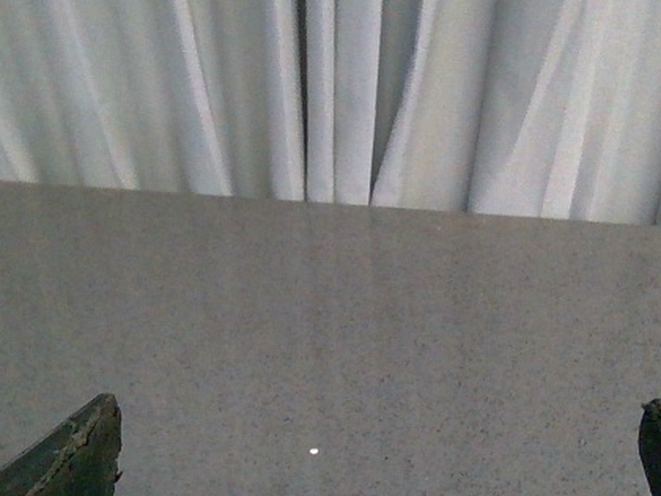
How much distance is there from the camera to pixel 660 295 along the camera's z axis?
524 mm

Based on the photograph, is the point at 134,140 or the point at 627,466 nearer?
the point at 627,466

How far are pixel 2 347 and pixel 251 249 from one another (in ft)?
0.77

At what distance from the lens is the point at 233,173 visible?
28.69 inches

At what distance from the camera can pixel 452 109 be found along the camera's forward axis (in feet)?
2.07

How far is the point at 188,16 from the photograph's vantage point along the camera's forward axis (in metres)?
0.61

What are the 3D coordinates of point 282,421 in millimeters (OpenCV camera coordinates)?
(-32, 115, 411)

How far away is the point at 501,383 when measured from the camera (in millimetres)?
437

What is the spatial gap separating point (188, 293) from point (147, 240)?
11.8 cm

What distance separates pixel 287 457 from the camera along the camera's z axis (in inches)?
15.09

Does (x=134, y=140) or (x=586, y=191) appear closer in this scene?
(x=586, y=191)

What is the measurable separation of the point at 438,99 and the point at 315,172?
0.15 meters

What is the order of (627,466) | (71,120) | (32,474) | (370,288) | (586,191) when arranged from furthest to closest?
1. (71,120)
2. (586,191)
3. (370,288)
4. (627,466)
5. (32,474)

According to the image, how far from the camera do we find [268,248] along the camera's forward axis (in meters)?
0.61

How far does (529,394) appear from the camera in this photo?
0.43 meters

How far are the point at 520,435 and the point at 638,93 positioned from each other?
1.183 feet

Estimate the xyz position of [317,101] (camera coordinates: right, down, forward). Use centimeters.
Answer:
(-1.4, -14.6, 63.4)

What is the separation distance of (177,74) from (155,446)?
0.41 meters

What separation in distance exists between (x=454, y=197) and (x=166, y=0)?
352mm

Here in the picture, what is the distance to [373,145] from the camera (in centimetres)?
65.4

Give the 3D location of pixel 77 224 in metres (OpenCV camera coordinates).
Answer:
(-0.271, -0.025, 0.671)

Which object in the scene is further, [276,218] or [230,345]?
[276,218]

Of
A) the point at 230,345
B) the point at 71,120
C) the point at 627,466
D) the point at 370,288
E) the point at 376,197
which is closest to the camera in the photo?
the point at 627,466
